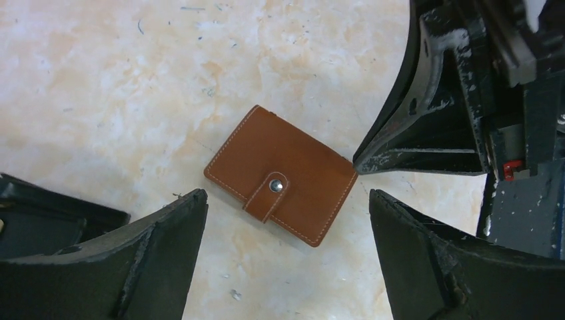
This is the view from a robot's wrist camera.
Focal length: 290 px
(1) I need to line up with the card holder at (x=279, y=170). How far sideways (metres)? Number only. Use signs: + is left.
Solution: +0.006
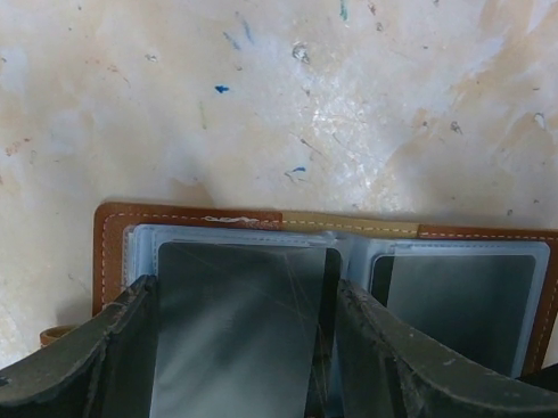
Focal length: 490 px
(2) I need to line up with the dark grey VIP card at (x=243, y=338). How far sideways (metres)? Number only. Use signs: + is left.
Solution: +0.002
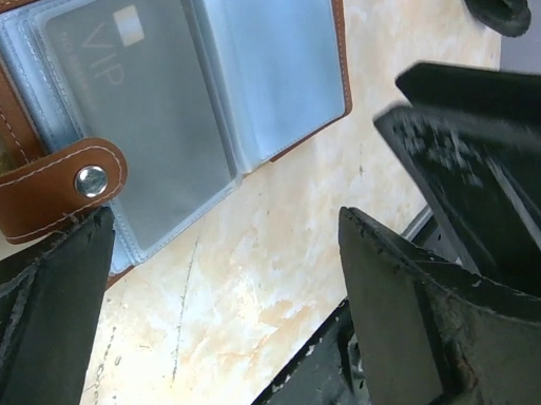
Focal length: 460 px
(3) I need to line up with the dark grey VIP card at (x=122, y=43). How far sideways (metres)? Number only. Use signs: + is left.
Solution: +0.032
